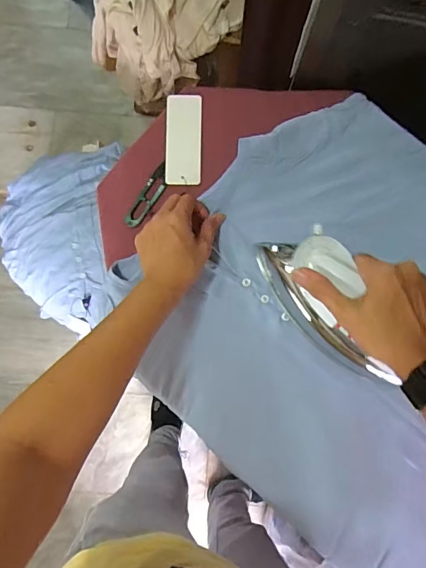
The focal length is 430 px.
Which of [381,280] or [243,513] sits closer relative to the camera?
[381,280]

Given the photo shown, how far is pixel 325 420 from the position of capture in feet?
1.68

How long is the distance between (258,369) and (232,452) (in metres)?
0.11

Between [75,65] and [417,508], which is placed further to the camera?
[75,65]

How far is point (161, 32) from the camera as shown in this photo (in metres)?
0.88

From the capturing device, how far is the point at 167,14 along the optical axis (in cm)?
86.1

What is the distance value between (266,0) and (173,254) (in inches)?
23.81

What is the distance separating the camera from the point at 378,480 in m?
0.51

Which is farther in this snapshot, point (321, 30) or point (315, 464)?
point (315, 464)

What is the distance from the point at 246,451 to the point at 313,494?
93 millimetres

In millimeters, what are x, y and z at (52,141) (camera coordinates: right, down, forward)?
(-517, -458, 1371)

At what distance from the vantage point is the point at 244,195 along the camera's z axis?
0.54m

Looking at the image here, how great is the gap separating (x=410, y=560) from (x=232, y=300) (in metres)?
0.37

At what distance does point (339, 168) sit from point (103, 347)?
360 millimetres

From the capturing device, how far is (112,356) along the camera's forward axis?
0.41 m

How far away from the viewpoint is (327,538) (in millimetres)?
512

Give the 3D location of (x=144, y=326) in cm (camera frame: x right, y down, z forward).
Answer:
(-7.0, 4.3, 43.7)

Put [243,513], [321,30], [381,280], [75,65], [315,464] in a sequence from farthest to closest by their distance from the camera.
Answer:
[75,65], [243,513], [315,464], [321,30], [381,280]

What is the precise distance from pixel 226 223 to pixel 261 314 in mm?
124

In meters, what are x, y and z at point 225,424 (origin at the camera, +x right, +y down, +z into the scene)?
(0.015, 0.175, 0.533)

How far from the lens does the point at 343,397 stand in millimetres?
510

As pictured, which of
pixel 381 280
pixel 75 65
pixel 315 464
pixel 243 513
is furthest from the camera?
pixel 75 65

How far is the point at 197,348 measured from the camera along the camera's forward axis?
54.1cm
